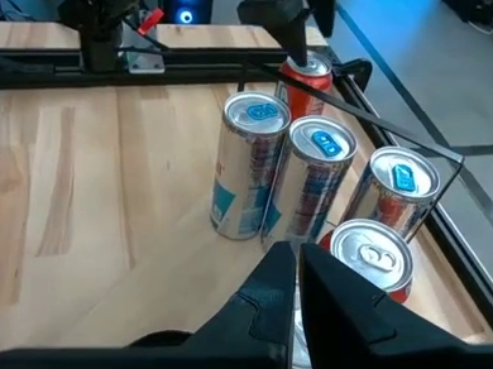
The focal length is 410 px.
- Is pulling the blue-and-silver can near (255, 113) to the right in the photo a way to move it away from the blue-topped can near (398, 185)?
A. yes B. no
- B
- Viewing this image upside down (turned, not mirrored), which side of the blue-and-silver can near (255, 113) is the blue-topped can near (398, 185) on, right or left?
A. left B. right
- A
